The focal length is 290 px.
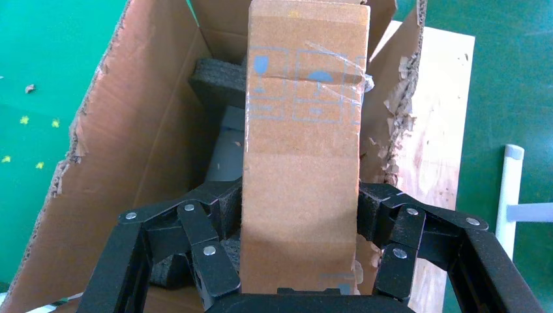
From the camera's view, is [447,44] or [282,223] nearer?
[282,223]

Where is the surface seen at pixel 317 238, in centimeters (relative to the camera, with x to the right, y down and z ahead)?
(1.7, 3.4, 12.2)

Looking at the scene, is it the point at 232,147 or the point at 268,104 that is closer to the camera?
the point at 268,104

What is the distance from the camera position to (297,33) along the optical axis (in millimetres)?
118

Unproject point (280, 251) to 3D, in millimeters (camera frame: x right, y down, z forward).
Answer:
(1, 39, 121)

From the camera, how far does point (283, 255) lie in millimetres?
121

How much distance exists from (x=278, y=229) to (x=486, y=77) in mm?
571

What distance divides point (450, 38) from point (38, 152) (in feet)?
2.550

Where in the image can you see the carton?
[130, 130]

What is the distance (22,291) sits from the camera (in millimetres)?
236

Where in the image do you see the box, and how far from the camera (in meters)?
(304,143), 0.120 meters

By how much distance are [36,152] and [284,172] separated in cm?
58.2

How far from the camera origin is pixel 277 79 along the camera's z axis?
0.119m

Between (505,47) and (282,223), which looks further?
(505,47)

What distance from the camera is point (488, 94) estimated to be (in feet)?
1.657

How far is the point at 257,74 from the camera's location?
118mm

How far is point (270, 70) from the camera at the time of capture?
0.389 feet

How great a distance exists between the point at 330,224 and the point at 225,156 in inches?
16.07

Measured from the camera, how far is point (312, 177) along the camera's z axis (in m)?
0.121
